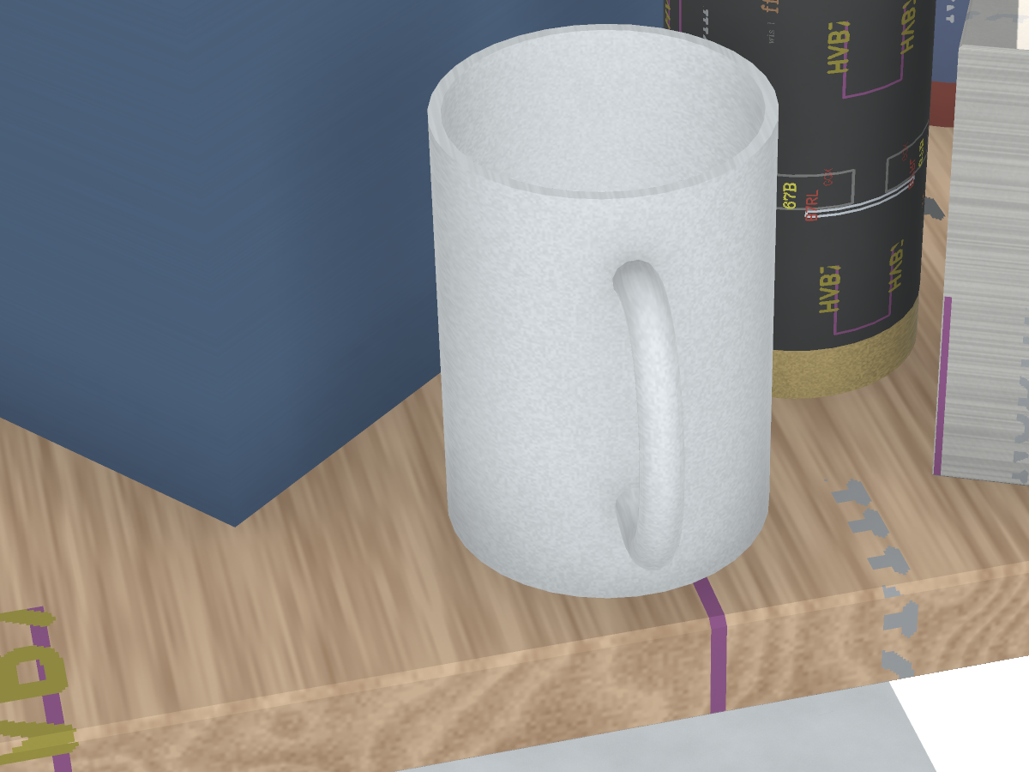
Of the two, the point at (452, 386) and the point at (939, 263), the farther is the point at (939, 263).
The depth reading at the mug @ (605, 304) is 677 mm.
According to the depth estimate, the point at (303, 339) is 748 mm from the camera.
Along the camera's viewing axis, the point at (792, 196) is 754 mm out.
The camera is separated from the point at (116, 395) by 755 mm.
